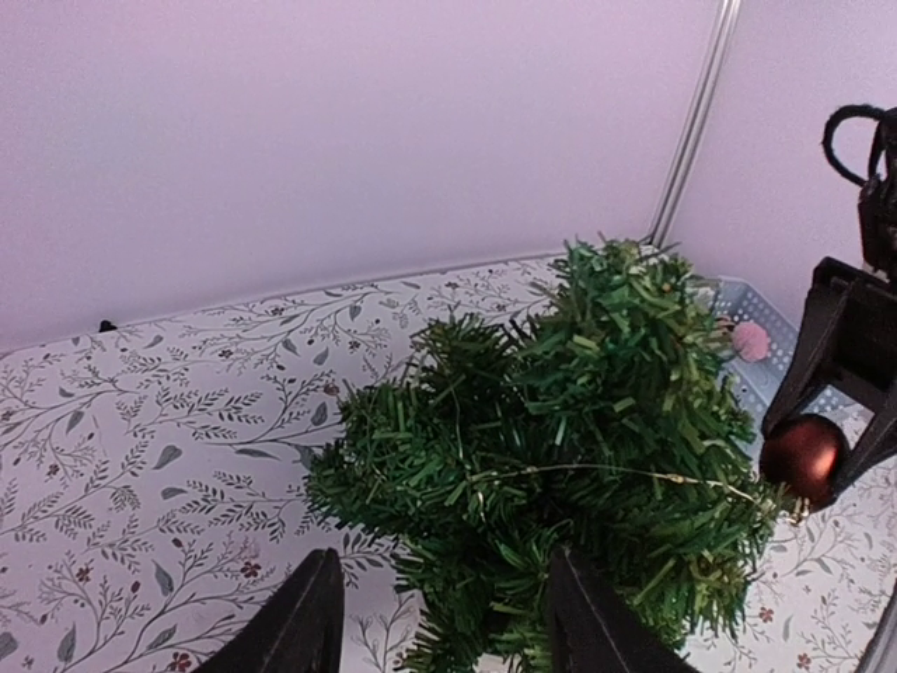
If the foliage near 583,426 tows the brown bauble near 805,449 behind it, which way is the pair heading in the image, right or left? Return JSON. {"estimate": "left"}
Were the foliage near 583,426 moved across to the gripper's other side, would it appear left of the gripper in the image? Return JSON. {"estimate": "yes"}
